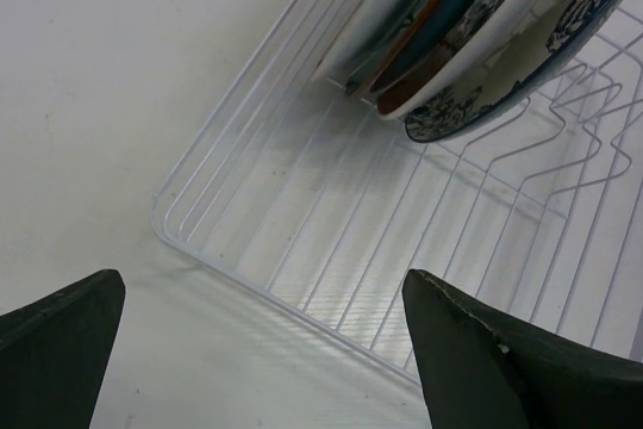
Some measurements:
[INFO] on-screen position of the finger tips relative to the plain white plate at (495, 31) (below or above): Below.
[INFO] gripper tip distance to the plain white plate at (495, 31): 0.210 m.
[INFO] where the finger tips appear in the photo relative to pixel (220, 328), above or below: Above.
